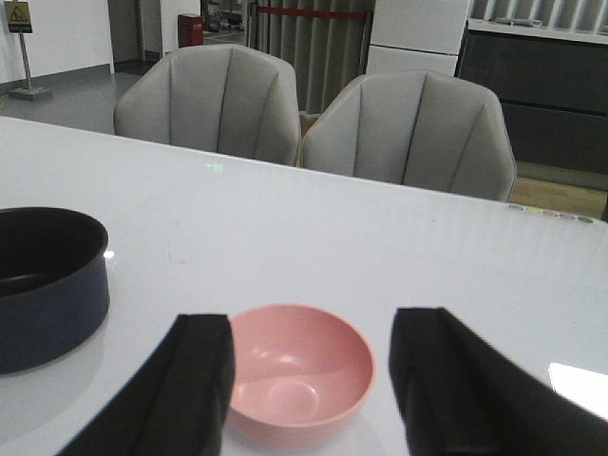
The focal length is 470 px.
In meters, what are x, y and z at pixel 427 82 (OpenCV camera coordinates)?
(0.303, -0.325, 1.132)

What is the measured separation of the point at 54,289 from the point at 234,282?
213 millimetres

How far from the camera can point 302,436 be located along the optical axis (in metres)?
0.32

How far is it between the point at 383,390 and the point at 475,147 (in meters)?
0.76

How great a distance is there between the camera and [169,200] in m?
0.75

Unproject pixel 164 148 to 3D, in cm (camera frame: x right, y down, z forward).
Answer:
(-27.9, -14.0, 95.9)

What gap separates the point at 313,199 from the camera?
2.599 feet

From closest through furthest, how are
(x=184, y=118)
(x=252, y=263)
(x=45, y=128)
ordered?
(x=252, y=263), (x=45, y=128), (x=184, y=118)

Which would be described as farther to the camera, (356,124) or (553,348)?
(356,124)

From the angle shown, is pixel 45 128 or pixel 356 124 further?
pixel 356 124

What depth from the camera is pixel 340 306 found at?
0.54m

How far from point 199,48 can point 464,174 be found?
738 mm

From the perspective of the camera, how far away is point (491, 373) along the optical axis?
82 millimetres

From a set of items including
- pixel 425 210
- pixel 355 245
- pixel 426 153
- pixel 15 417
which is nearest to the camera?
pixel 15 417

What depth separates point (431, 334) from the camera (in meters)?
0.10

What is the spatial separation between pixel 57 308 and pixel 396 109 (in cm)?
91.9

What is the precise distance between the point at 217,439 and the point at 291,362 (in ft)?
1.18

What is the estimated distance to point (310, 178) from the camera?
884 millimetres

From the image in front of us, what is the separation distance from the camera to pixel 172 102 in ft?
3.99

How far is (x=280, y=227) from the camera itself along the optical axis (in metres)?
0.70

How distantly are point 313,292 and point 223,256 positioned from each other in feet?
0.44

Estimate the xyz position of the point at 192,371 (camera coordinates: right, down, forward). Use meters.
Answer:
(-0.020, 0.029, 0.087)

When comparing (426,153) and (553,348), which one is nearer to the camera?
(553,348)
